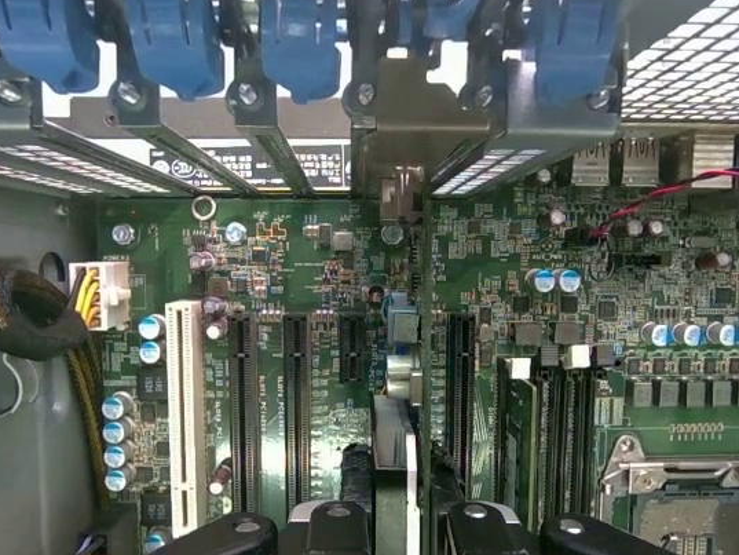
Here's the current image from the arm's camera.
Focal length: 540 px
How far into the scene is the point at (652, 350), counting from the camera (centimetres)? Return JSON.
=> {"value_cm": 20.9}
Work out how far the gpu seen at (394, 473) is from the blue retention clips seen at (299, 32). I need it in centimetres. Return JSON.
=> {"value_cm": 9.0}
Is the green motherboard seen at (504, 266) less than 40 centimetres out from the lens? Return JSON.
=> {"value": true}
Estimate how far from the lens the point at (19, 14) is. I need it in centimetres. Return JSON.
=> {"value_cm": 7.8}
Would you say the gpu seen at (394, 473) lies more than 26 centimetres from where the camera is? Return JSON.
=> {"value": false}
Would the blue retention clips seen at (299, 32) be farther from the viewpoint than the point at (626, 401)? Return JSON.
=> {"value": false}
